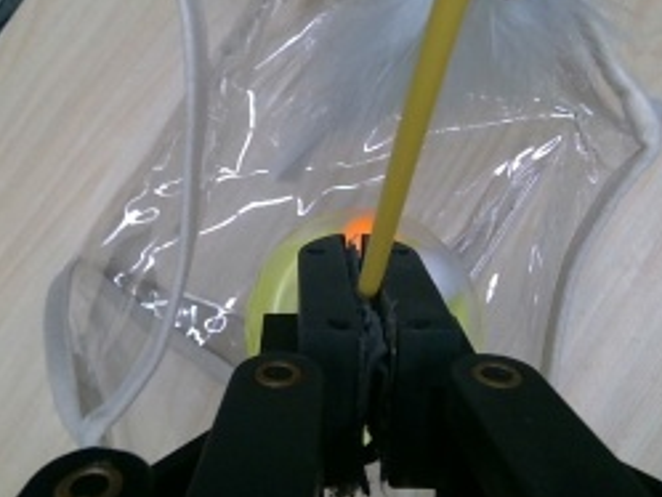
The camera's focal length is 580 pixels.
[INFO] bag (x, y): 272,176
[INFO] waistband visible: NO.
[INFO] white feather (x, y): 370,65
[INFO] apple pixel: No apple in view.
